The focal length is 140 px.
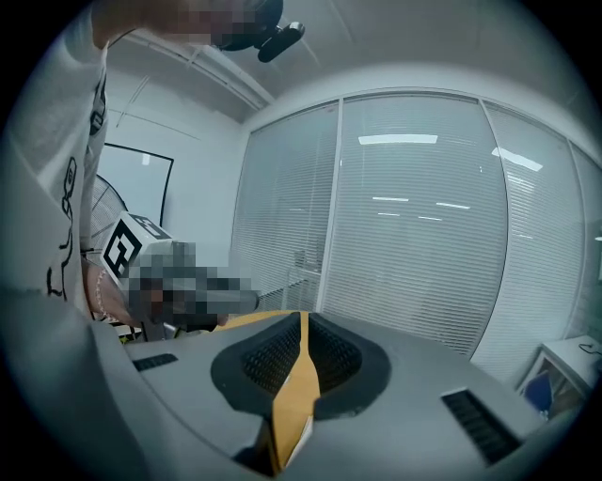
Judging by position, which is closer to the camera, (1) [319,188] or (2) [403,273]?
(2) [403,273]

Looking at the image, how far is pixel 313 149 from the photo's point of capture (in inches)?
44.55

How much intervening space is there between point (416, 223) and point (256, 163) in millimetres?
1650

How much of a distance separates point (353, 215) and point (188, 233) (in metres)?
1.62

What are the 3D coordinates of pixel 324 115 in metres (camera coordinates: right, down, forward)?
(0.209, -1.253, 1.130)

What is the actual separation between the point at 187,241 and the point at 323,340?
1.75m

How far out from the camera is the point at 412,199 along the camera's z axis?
72.7cm

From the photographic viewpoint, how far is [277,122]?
1.46m

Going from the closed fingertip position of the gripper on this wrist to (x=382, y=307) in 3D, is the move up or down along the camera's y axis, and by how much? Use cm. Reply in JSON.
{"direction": "down", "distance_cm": 34.0}

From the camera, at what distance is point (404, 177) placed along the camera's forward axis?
76.0cm

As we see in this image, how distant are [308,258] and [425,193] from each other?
887mm

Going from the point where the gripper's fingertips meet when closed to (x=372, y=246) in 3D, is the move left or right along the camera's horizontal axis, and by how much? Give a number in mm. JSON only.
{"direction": "right", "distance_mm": 429}

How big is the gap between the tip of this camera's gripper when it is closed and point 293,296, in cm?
99.7

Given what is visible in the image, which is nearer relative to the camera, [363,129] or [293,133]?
[363,129]

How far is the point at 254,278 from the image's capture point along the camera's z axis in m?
1.26

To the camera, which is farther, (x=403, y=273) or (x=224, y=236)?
(x=224, y=236)

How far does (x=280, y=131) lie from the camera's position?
4.524ft

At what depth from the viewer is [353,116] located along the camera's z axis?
986 mm

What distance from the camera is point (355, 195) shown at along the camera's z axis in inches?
36.07

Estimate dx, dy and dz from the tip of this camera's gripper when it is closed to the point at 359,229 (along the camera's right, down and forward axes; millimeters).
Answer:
(371, -126, 766)

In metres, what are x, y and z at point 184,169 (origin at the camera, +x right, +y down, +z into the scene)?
(-1.261, -0.766, 1.164)

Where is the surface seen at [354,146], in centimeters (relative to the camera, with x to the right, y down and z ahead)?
(40.3, -75.0, 96.3)

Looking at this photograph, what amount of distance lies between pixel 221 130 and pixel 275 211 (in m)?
1.37

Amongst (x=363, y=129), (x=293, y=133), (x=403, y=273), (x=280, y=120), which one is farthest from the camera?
(x=280, y=120)

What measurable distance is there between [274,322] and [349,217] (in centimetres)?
91.7

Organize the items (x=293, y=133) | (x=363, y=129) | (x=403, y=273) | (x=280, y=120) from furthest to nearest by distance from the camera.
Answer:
(x=280, y=120), (x=293, y=133), (x=363, y=129), (x=403, y=273)

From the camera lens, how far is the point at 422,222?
685 millimetres
